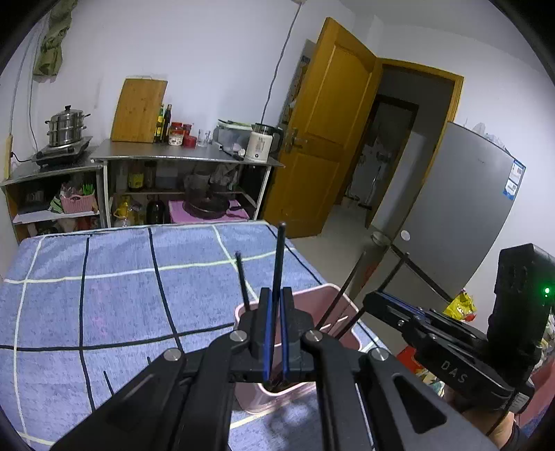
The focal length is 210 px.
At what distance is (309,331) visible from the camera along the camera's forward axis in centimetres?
8.0

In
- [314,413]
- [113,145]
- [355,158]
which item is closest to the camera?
[314,413]

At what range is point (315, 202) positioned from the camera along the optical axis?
192.6 cm

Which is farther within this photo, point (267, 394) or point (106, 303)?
point (106, 303)

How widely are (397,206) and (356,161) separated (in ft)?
3.450

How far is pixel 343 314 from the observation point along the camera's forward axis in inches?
10.27

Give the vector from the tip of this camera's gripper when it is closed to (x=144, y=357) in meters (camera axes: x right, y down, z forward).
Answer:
(-0.185, 0.134, 0.098)

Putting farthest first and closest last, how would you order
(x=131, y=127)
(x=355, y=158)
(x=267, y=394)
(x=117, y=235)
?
1. (x=355, y=158)
2. (x=131, y=127)
3. (x=117, y=235)
4. (x=267, y=394)

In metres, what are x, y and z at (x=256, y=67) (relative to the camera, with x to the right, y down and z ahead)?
(-0.135, -1.286, 1.219)

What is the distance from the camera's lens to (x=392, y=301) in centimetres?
14.4

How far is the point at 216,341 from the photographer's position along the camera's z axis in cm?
7.4

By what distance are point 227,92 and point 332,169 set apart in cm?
110.4

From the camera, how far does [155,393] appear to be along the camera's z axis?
0.144ft

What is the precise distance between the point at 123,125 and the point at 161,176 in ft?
1.523

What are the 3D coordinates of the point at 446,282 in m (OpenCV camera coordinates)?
(0.854, 0.220, 0.786)

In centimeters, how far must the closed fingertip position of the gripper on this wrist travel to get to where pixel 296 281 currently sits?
34.5

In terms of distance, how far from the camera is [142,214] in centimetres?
133.5

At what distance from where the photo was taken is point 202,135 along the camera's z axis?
1.262m

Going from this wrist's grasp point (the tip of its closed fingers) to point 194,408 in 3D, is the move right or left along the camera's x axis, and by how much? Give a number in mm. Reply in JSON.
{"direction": "left", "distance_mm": 22}

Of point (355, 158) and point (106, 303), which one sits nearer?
point (106, 303)

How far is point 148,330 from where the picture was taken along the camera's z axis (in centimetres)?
26.5

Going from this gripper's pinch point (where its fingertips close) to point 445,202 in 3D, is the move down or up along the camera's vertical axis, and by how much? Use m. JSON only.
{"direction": "up", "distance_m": 0.211}

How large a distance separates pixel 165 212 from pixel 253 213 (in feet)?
2.134

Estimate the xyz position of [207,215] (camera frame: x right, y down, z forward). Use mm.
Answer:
(-415, -140, 1285)

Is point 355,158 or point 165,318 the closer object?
point 165,318

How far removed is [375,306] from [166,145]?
1.398 m

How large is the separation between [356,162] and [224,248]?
3319mm
